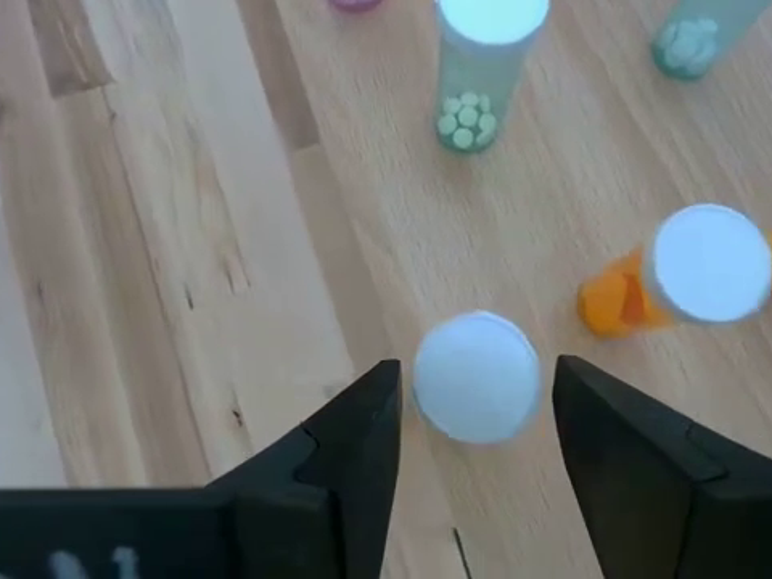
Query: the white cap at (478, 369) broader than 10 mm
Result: Yes.
